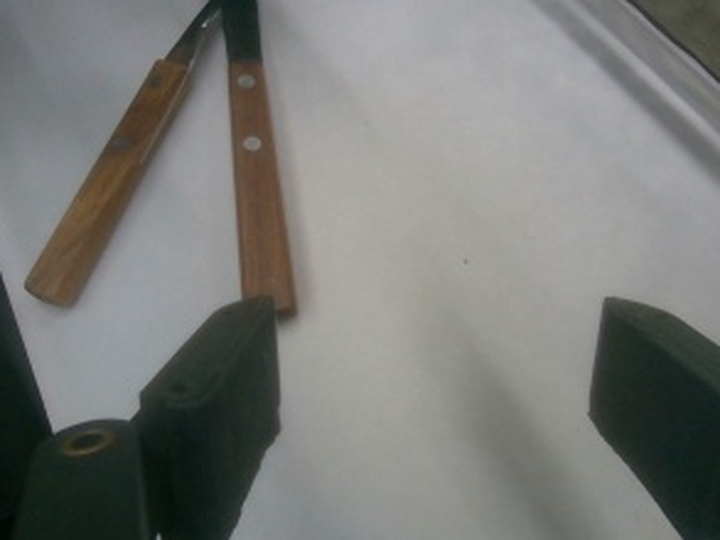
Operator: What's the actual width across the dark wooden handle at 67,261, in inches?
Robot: Approx. 0.6 inches
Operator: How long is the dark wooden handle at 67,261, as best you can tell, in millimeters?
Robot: Approx. 97 millimeters
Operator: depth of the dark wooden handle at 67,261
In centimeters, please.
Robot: Approx. 18.1 centimeters
